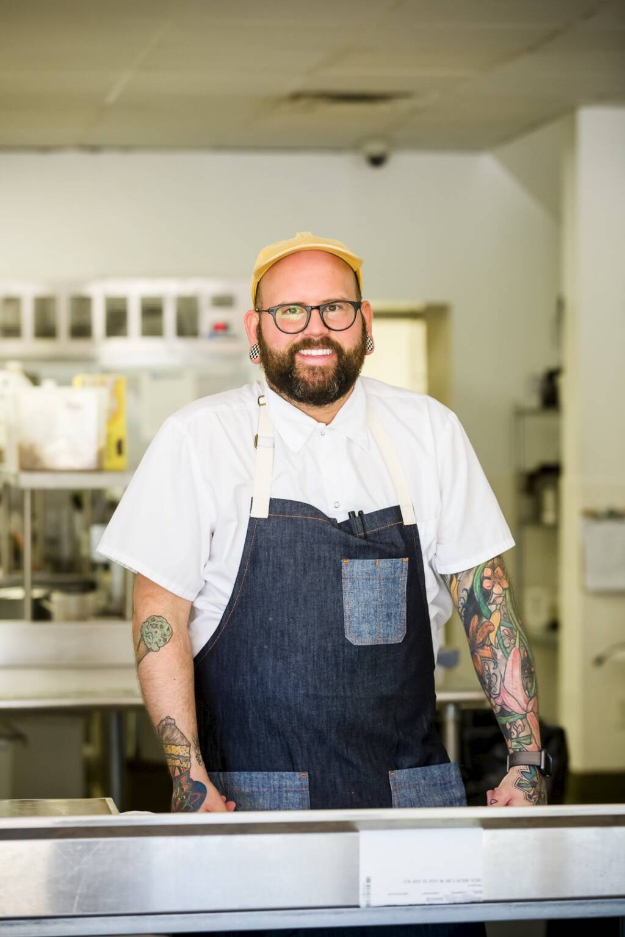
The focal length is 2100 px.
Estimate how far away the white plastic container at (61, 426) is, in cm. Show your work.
Endpoints: (16, 426), (104, 426)
Real size ≈ 21.0 cm
Apparent size = 104 - 16 = 88 px
Depth = focal length · real size / apparent size = 2100 · 21.0 / 88 = 501.1 cm
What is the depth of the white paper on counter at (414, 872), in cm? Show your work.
Endpoints: (358, 869), (484, 865)
Real size ≈ 15.4 cm
Apparent size = √((484 - 358)² + (869 - 865)²) = 126 px
Depth = focal length · real size / apparent size = 2100 · 15.4 / 126 = 256.7 cm
